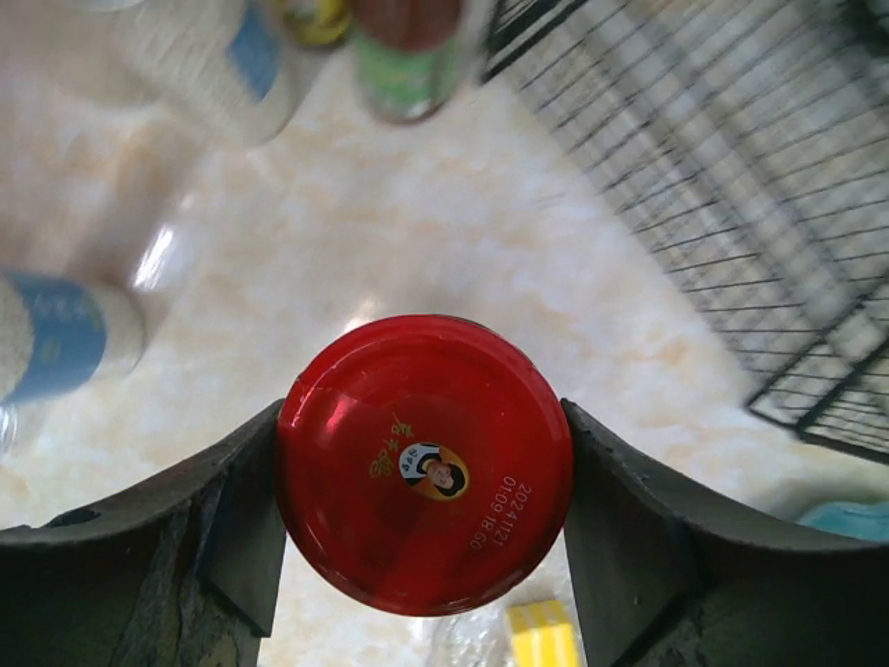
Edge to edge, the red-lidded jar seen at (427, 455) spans 6 cm.
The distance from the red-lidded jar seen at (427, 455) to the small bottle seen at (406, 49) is 18 cm.
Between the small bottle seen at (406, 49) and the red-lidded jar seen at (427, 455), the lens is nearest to the red-lidded jar.
